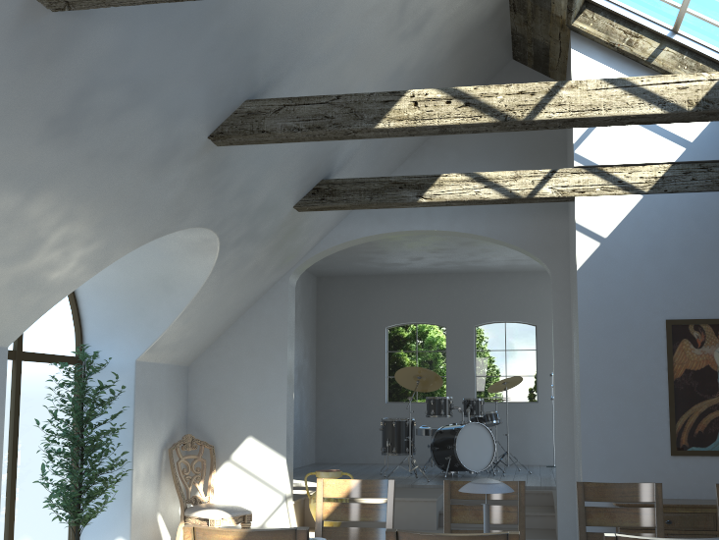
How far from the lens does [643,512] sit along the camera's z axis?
4.68 meters

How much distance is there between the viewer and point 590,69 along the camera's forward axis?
7.10 meters

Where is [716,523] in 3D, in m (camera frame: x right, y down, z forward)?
(2.57, 1.82, 6.09)

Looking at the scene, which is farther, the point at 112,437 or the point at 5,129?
the point at 112,437

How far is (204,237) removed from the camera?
6.82 m

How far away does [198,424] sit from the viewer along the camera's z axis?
8636 mm

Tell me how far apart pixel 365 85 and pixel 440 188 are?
1125mm

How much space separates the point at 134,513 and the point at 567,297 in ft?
14.2

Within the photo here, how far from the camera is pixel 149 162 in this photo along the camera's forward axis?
5.28 metres

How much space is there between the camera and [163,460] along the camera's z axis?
807 centimetres

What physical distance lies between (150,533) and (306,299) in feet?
19.6

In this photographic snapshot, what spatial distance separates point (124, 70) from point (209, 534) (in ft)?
8.00

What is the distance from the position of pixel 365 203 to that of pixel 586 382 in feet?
7.62

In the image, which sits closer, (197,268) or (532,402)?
(197,268)

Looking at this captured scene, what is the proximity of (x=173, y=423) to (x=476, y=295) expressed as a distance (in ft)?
20.8

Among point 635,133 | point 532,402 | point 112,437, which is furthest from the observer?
point 532,402

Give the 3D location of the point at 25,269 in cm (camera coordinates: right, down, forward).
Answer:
(-197, 0, 521)

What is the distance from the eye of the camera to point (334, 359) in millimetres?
13733

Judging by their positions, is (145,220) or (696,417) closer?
(145,220)

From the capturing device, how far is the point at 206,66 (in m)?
4.92

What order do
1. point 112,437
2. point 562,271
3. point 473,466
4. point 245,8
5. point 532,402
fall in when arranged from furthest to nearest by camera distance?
point 532,402
point 473,466
point 562,271
point 112,437
point 245,8

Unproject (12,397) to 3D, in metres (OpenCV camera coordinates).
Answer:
(-2.65, 0.97, 6.71)

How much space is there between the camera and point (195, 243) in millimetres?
6967
